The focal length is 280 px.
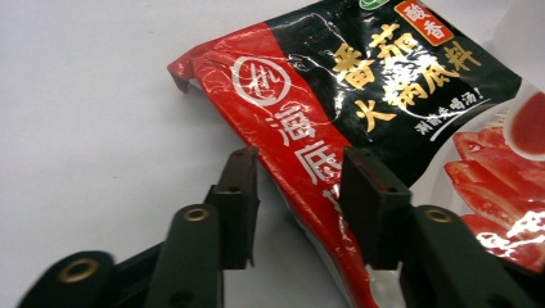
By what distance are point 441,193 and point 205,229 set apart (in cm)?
9.1

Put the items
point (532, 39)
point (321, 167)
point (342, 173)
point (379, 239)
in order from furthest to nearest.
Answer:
1. point (532, 39)
2. point (321, 167)
3. point (342, 173)
4. point (379, 239)

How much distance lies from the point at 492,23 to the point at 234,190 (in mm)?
228

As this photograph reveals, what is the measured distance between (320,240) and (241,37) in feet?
0.319

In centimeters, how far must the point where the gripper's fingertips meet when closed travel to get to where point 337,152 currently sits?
2.1

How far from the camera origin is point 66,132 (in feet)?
0.471

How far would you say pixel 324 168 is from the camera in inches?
4.50

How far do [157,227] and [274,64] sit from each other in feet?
0.302

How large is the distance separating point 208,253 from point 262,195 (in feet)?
0.258

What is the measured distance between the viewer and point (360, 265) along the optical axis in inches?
3.61

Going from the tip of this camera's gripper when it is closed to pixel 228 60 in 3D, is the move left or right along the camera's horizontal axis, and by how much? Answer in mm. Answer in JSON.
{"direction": "left", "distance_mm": 30}

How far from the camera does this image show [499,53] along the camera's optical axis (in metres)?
0.178

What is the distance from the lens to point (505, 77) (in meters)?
0.134

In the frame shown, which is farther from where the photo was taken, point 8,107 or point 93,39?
point 93,39

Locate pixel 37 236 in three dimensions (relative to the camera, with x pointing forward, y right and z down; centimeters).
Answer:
(12.0, -10.2, 3.6)

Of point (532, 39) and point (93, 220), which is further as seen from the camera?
point (532, 39)

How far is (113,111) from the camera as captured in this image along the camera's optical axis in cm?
15.1

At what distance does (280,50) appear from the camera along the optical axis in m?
0.134

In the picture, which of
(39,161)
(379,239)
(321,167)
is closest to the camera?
(379,239)

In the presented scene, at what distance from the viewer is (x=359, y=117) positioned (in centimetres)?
12.9

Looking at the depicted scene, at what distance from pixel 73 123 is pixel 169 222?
0.077 metres

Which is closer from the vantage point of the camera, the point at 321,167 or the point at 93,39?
the point at 321,167

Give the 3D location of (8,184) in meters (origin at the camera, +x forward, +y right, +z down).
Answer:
(0.130, -0.124, 0.014)

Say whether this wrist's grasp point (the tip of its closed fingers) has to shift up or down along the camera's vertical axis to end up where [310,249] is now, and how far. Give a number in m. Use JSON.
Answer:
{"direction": "down", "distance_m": 0.035}

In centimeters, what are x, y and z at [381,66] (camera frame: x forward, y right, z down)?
(14.0, 5.4, -4.5)

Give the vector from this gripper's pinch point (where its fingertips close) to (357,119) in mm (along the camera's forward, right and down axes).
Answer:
(15, 30, -23)

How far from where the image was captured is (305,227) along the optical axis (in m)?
0.103
